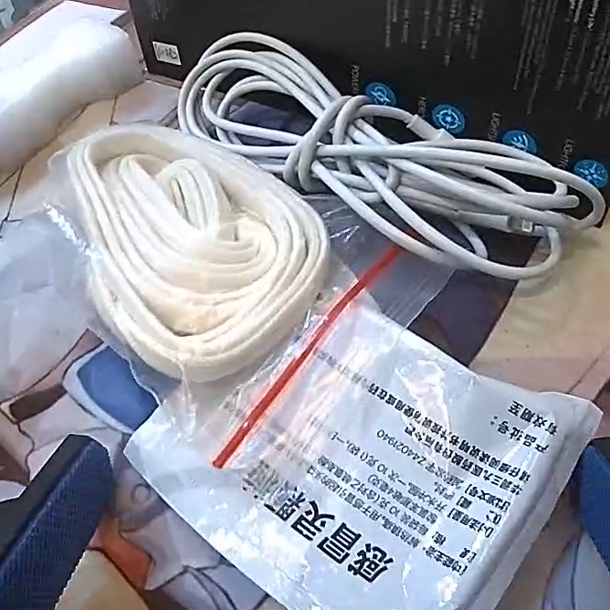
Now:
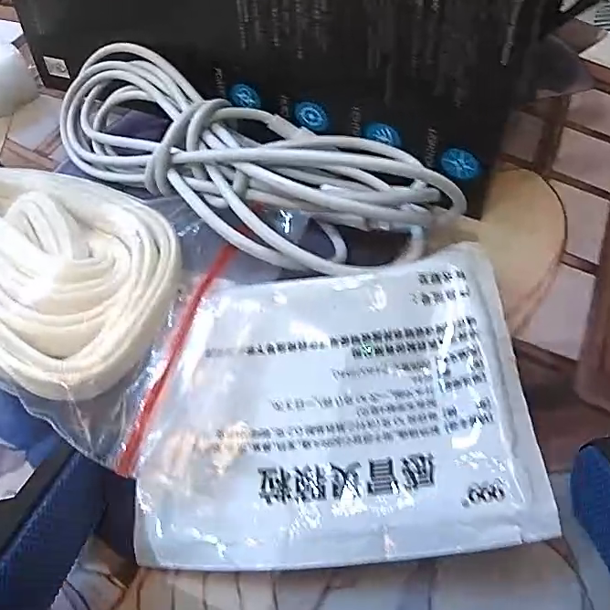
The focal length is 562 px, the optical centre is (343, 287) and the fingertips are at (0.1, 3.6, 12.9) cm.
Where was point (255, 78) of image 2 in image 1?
[391, 77]
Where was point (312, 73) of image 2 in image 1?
[449, 77]
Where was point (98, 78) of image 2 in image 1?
[222, 65]
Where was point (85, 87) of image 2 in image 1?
[207, 73]
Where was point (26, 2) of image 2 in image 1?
out of view
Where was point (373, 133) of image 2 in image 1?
[511, 140]
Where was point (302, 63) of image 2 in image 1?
[446, 67]
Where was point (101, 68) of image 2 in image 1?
[226, 56]
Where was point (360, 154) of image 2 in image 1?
[508, 158]
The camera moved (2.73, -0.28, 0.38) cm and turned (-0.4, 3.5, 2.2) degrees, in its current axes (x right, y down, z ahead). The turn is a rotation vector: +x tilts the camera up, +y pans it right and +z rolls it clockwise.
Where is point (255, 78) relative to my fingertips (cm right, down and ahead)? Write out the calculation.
In image 1: (391, 77)
Lens distortion: too large to triangulate
Estimated depth ≈ 14.7 cm
Right of the camera ≈ -2.4 cm
Down from the camera ≈ -5.8 cm
Offset = (right, down, depth) - fingertips = (-2.4, -5.8, 14.7) - (0.1, 3.6, 12.9) = (-2.5, -9.4, 1.8) cm
Between the fingers? no
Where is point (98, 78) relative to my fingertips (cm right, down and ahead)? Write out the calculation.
In image 1: (222, 65)
Lens distortion: too large to triangulate
Estimated depth ≈ 15.9 cm
Right of the camera ≈ -7.9 cm
Down from the camera ≈ -6.7 cm
Offset = (right, down, depth) - fingertips = (-7.9, -6.7, 15.9) - (0.1, 3.6, 12.9) = (-8.0, -10.3, 3.0) cm
Between the fingers? no
